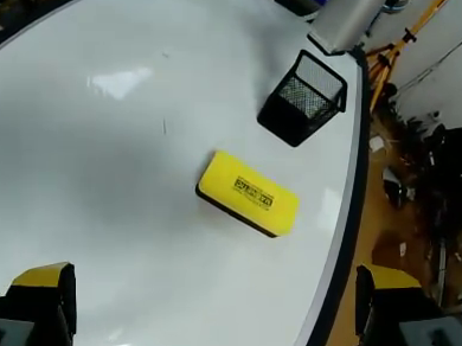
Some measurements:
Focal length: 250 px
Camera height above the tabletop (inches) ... 9.6
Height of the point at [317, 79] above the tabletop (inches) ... 3.1
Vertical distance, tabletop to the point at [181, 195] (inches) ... 0.0
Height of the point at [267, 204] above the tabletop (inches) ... 0.6
